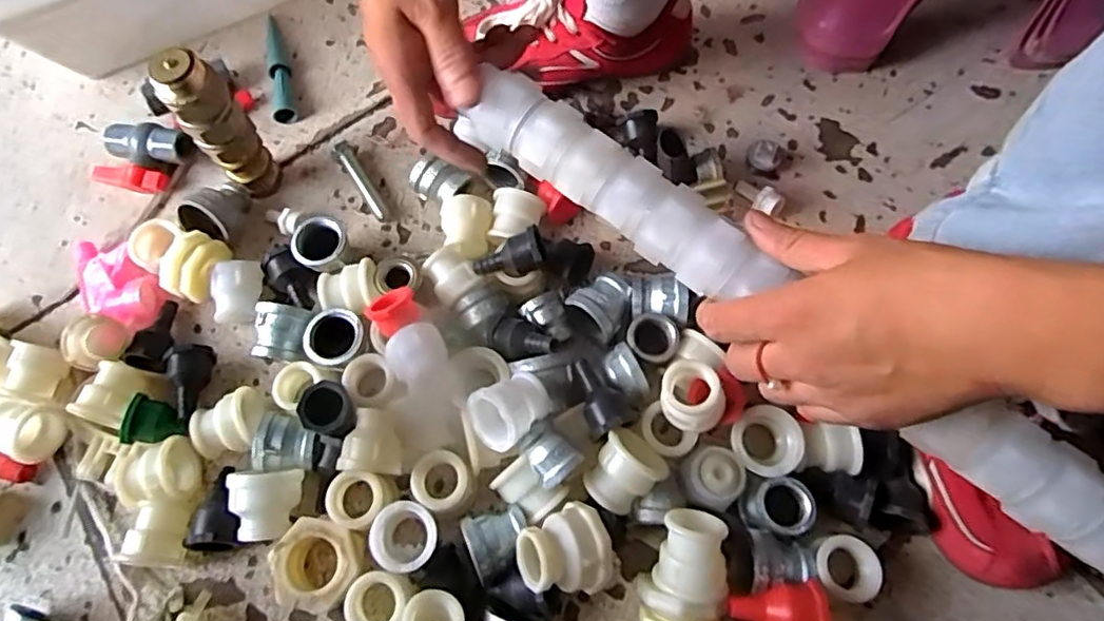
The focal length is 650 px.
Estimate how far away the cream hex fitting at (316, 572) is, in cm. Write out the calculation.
Edges: (268, 560), (365, 560)
Physical size: about 6.2 cm
Size in pixels = 365 - 268 = 97 px
Depth = focal length * physical size / size in pixels = 650 * 6.2 / 97 = 41.5 cm
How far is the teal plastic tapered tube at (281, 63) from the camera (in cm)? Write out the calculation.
Edges: (274, 16), (286, 124)
Physical size: about 9.9 cm
Size in pixels = sqrt((286 - 274)^2 + (124 - 16)^2) = 109 px
Depth = focal length * physical size / size in pixels = 650 * 9.9 / 109 = 59.0 cm
